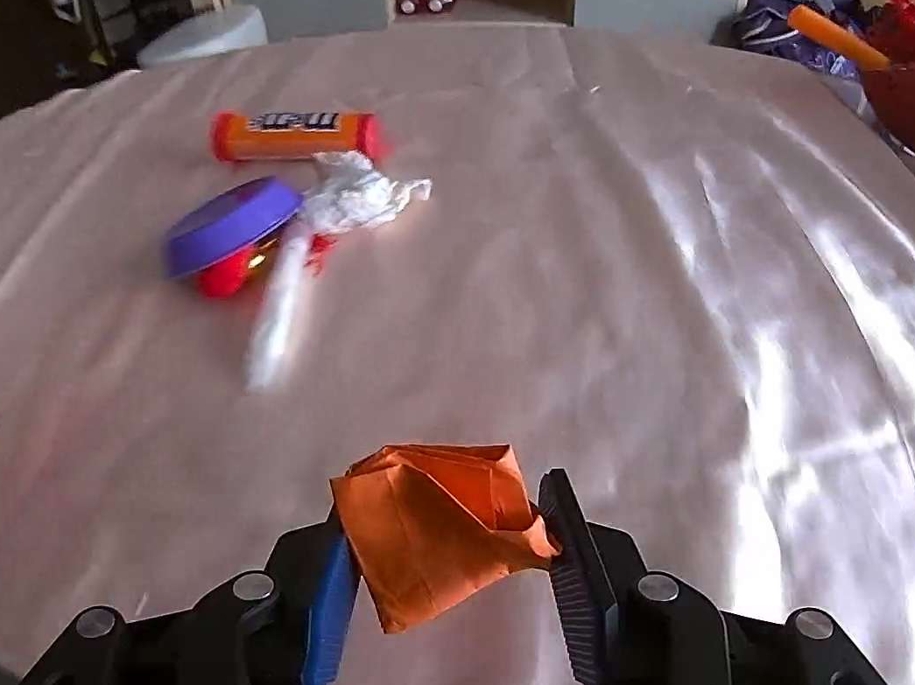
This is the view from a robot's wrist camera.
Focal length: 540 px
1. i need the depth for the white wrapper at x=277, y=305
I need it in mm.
Roughly 211mm.
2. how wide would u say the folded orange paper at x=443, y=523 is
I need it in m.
Roughly 0.033m.
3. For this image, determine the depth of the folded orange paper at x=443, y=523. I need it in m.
The depth is 0.091m.
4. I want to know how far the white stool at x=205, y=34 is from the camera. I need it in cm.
Close to 102.4cm.
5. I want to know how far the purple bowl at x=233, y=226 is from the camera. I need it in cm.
It's about 20.6cm away.
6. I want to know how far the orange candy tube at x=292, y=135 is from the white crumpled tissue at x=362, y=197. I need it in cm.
About 7.8cm.
